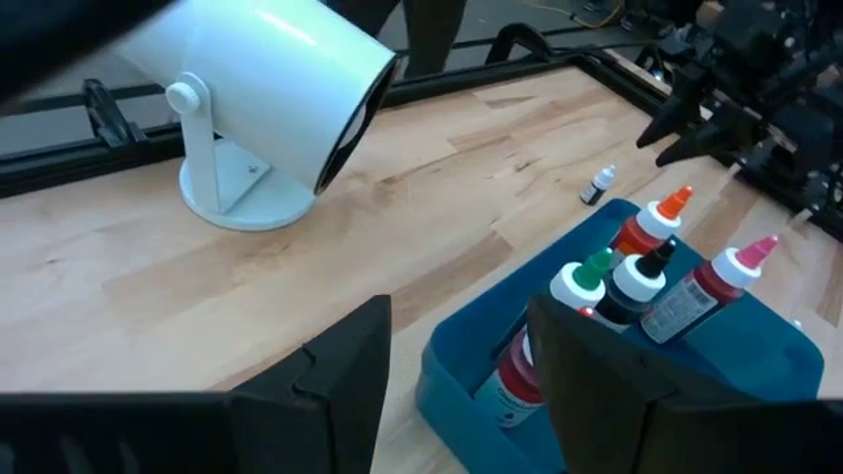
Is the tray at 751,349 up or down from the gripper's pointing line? Down
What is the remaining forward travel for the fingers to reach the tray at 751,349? 19.3 centimeters
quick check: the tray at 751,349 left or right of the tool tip Right
